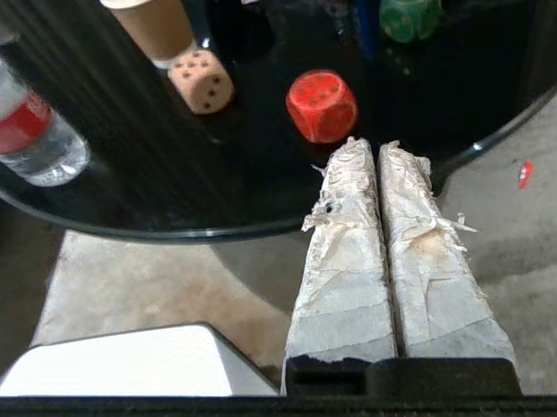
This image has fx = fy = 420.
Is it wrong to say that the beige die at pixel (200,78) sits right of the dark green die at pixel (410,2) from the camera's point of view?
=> Yes
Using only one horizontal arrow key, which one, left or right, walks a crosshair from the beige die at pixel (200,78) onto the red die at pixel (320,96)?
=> Right
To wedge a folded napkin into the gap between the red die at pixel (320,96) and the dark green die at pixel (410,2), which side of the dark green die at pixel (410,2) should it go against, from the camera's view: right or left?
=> Left
